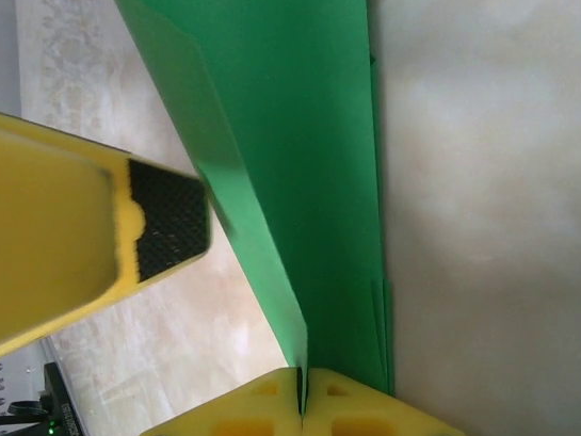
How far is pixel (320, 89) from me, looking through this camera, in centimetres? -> 8.2 centimetres or so.
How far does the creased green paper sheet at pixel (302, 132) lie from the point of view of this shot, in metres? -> Maybe 0.083 metres.
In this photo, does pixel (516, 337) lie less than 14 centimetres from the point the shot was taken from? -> yes
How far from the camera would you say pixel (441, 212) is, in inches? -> It's about 2.8 inches away.
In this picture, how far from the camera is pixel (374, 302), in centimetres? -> 8.0 centimetres, roughly.
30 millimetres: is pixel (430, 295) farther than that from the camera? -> yes
